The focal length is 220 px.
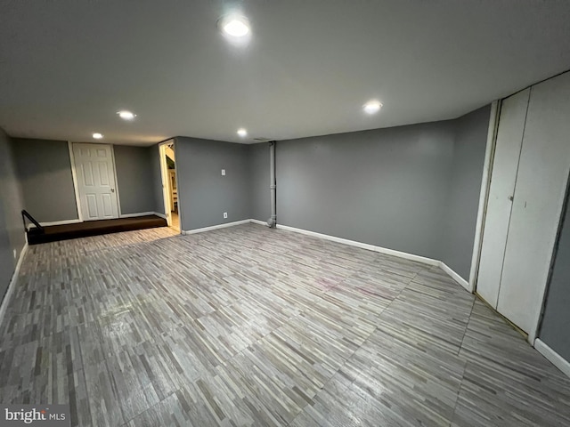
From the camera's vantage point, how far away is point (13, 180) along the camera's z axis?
4.02 meters

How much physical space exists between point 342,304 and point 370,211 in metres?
2.19

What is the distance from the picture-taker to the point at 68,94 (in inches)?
87.2

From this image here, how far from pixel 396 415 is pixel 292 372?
68cm

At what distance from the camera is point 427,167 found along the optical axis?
341cm

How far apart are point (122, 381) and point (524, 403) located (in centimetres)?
265

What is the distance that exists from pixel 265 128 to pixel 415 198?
9.28 ft

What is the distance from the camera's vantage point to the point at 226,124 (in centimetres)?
362

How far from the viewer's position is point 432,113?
287 centimetres

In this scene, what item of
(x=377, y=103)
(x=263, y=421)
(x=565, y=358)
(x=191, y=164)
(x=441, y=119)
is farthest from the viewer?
(x=191, y=164)

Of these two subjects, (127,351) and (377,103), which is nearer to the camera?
(127,351)

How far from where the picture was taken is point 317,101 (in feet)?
8.16

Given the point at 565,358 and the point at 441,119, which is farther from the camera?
the point at 441,119

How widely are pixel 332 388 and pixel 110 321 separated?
2129 mm

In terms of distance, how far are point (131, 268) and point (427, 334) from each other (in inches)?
154

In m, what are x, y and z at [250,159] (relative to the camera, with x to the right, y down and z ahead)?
(-0.99, -1.55, 6.27)

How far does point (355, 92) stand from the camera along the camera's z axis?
7.14 feet

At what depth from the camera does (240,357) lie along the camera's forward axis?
1.73 metres

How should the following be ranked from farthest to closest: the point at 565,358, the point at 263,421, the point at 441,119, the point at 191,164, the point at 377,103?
the point at 191,164 → the point at 441,119 → the point at 377,103 → the point at 565,358 → the point at 263,421

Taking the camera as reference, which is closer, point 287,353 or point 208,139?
point 287,353

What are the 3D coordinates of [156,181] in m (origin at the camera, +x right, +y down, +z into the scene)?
(-3.94, -0.99, 6.67)

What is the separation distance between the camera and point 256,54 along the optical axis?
1.50 metres

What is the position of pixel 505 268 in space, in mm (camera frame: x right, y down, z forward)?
(2261, 562, 2236)
